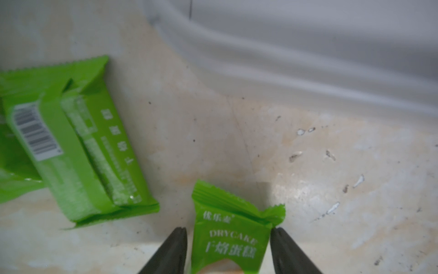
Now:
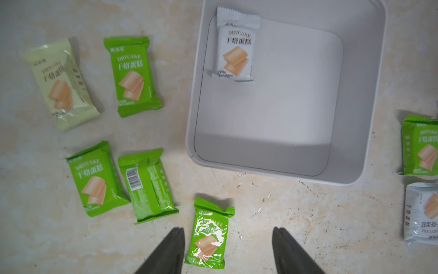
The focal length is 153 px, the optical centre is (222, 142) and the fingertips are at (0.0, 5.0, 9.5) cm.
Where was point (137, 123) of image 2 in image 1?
out of view
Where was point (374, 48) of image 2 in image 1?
out of view
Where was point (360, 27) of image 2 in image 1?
out of view
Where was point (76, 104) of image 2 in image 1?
out of view
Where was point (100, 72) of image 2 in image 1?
out of view
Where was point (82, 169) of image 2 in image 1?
out of view
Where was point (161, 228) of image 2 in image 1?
[130, 233]
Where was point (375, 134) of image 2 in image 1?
out of view
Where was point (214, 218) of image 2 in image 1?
[237, 226]
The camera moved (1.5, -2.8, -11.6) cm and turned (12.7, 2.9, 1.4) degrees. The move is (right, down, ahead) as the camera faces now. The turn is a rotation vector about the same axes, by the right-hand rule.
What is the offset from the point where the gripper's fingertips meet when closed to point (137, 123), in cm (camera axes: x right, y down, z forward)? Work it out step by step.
Match in image 1: out of view, so can't triangulate
Depth: about 19.4 cm
Right of the camera: about -10.8 cm
Down from the camera: about -2.2 cm
Offset = (right, down, depth) - fingertips = (-10.8, -2.2, 19.4) - (0.0, 5.0, 9.5) = (-10.8, -7.2, 9.9) cm
Would the fingertips close on that exact spot? no
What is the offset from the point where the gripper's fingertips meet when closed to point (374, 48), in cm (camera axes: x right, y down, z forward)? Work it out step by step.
Match in image 1: out of view, so can't triangulate
Depth: about 16.5 cm
Right of the camera: about 16.3 cm
Down from the camera: about -9.5 cm
Offset = (right, down, depth) - fingertips = (16.3, -9.5, 16.5) - (0.0, 5.0, 9.5) = (16.3, -14.5, 7.0) cm
Would the fingertips close on that exact spot? no
